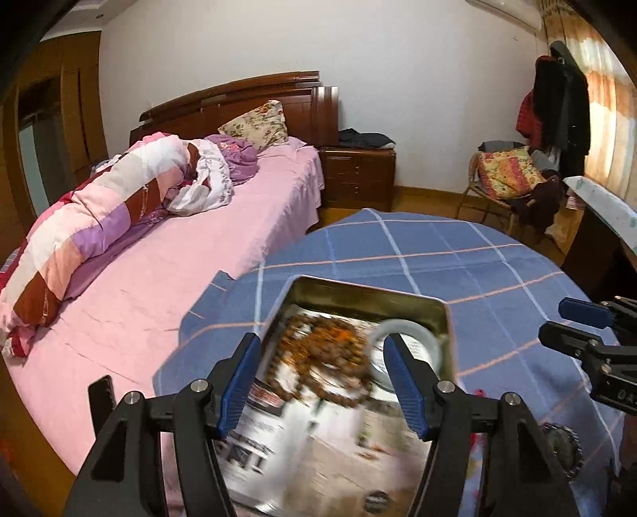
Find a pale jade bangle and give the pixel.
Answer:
(417, 335)

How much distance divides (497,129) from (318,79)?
63.64 inches

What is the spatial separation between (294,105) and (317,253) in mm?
1665

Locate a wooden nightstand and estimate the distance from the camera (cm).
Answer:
(358, 179), 163.0 cm

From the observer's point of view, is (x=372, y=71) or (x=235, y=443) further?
(x=372, y=71)

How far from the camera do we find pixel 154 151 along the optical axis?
2.161 ft

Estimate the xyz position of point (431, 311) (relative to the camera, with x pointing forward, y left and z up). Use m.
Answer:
(0.212, -0.104, -0.035)

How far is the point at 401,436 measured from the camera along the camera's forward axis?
15.0cm

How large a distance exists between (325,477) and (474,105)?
242.4cm

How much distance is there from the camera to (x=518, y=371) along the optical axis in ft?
0.584

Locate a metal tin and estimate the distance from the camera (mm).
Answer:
(358, 292), 227 mm

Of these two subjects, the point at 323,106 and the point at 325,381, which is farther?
the point at 323,106

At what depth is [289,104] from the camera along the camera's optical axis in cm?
146.3

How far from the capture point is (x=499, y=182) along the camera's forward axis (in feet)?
3.550

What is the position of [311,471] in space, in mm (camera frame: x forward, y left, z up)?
(130, 7, -137)

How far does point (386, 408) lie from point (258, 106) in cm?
193.7

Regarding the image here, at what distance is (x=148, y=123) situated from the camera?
156.2cm

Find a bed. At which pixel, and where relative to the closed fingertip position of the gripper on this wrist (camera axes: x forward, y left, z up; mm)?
(159, 255), offset (474, 469, 91)

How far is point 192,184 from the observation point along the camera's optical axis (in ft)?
2.687

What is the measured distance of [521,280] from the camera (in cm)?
27.8

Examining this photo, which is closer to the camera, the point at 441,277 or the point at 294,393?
the point at 294,393
